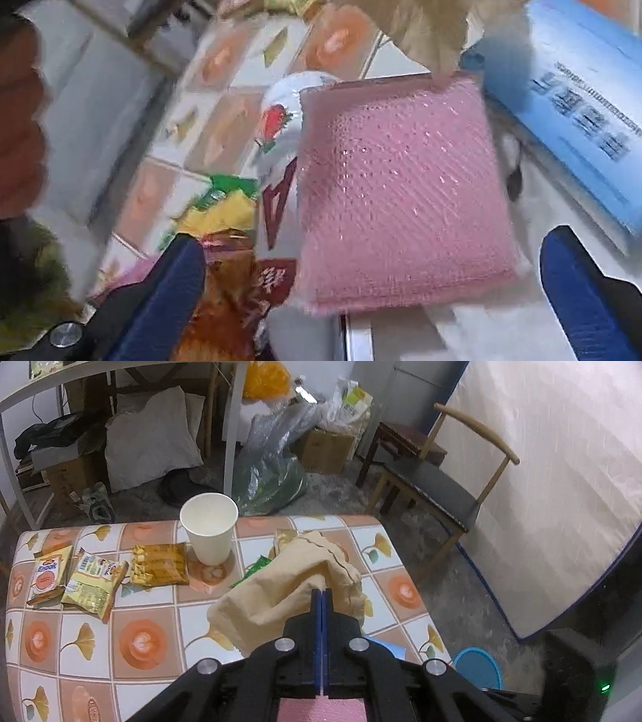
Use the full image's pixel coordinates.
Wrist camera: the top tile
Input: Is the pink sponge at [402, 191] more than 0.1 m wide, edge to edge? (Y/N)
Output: N
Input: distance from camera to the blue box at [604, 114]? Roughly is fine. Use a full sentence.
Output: The z-distance from the camera to the blue box at [604, 114] is 0.18 m.
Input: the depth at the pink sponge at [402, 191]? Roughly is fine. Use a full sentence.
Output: The camera sees the pink sponge at [402, 191] at a depth of 0.18 m.
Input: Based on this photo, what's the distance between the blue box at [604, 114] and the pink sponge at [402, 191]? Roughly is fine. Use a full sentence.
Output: A string stretched from the blue box at [604, 114] to the pink sponge at [402, 191] would measure 0.09 m.
